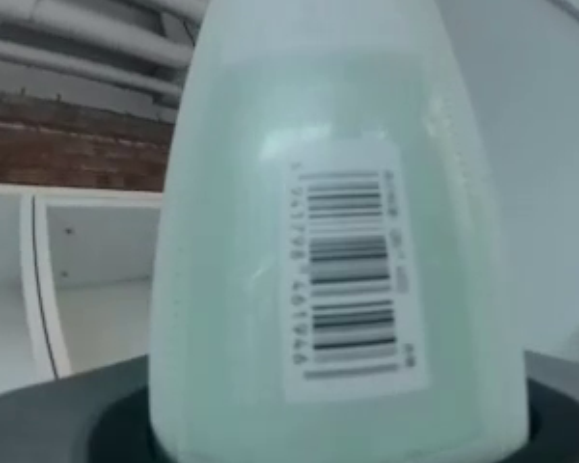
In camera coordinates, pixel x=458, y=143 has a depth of 69 millimeters.
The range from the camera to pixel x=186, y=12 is 707 millimeters.
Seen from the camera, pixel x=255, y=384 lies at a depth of 71 millimeters.
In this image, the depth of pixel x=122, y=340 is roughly 509 millimeters.
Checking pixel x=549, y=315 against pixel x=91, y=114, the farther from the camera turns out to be pixel x=91, y=114.
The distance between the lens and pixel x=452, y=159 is 69 millimeters.
